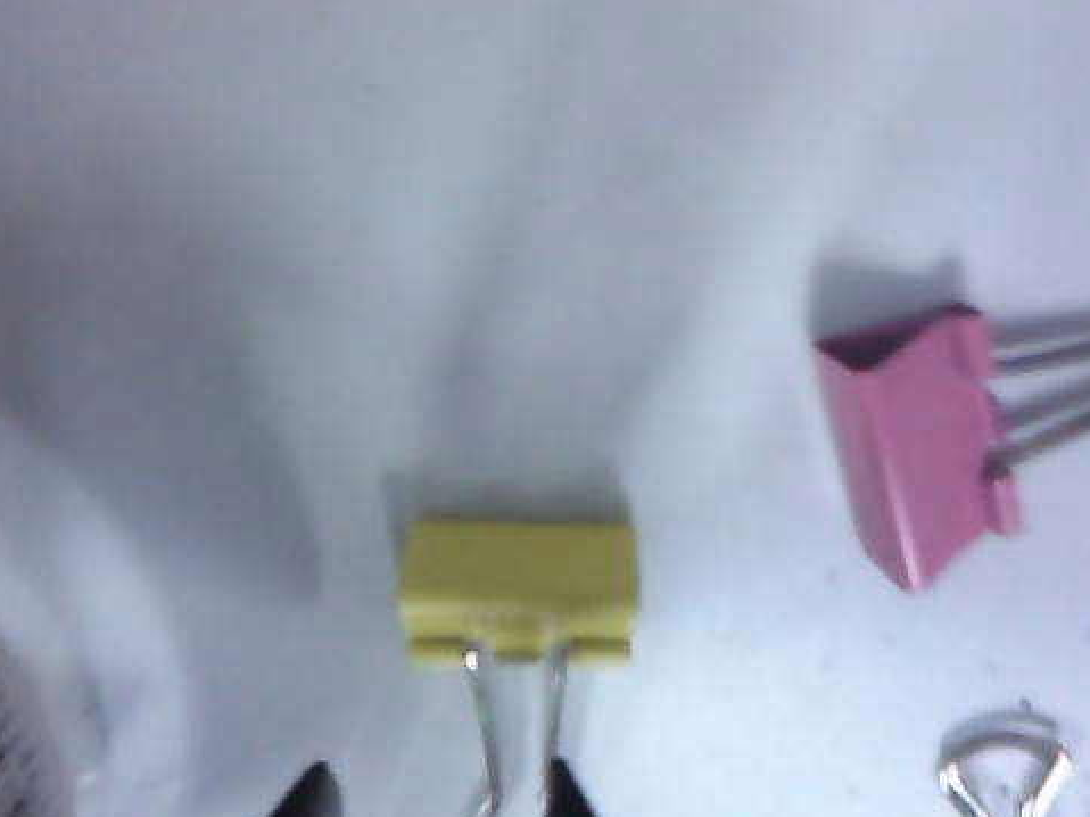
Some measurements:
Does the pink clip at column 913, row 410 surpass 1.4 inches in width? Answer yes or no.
No
